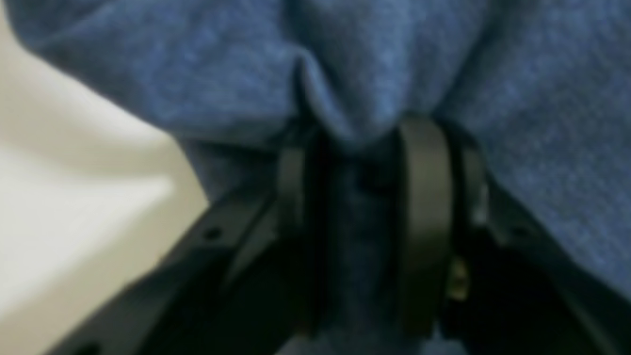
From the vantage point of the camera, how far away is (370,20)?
0.324ft

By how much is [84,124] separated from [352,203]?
0.065 meters

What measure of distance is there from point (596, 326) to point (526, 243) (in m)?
0.019

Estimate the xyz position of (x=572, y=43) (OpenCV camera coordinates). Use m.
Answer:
(0.053, -0.028, 0.101)

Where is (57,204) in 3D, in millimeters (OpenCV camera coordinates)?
(-59, 6, 126)

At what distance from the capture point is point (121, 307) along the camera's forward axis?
6.9 centimetres

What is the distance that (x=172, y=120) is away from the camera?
10.5 centimetres

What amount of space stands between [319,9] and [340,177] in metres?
0.034

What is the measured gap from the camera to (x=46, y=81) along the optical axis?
0.122m

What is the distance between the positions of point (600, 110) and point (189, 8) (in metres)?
0.087

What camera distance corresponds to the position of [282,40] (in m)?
0.107

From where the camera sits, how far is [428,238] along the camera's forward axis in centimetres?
8.2

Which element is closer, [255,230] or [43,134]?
[255,230]

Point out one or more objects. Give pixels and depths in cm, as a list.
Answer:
- shirt (611,73): 10.2 cm

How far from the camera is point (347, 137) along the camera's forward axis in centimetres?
10.1

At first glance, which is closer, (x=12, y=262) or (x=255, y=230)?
(x=255, y=230)

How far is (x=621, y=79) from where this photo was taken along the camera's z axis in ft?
0.335
